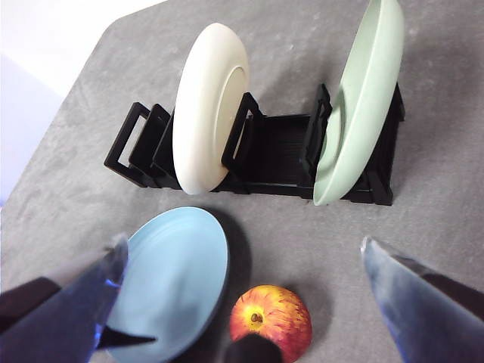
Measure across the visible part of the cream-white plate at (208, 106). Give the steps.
Actual span ≈ 18.1 cm
Opposite edges: (188, 193), (227, 27)
Apparent span = √((227 − 188)² + (193 − 27)²) = 171 px
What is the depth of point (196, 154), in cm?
33.6
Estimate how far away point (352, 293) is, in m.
0.335
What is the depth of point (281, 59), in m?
0.545
